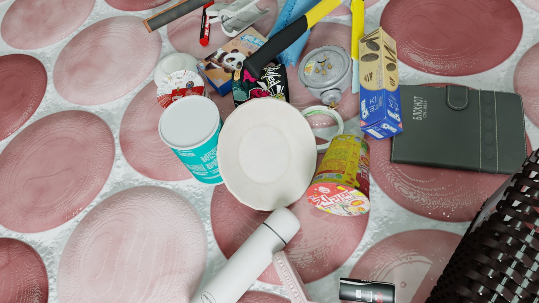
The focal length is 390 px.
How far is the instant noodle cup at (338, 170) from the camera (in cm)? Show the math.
Edge pixels: (339, 134), (339, 215)
Physical size ≈ 13.2 cm
Apparent size = 215 - 134 = 81 px
Depth = focal length · physical size / apparent size = 390 · 13.2 / 81 = 63.6 cm
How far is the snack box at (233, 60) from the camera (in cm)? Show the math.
Edge pixels: (259, 32), (209, 83)
Physical size ≈ 15.0 cm
Apparent size = √((259 - 209)² + (83 - 32)²) = 71 px
Depth = focal length · physical size / apparent size = 390 · 15.0 / 71 = 82.4 cm
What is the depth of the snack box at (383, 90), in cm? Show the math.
Edge pixels: (375, 29), (383, 139)
Physical size ≈ 20.1 cm
Apparent size = √((383 - 375)² + (139 - 29)²) = 110 px
Depth = focal length · physical size / apparent size = 390 · 20.1 / 110 = 71.3 cm
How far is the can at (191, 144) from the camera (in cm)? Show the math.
Edge pixels: (199, 95), (199, 181)
Physical size ≈ 14.9 cm
Apparent size = 181 - 95 = 86 px
Depth = focal length · physical size / apparent size = 390 · 14.9 / 86 = 67.6 cm
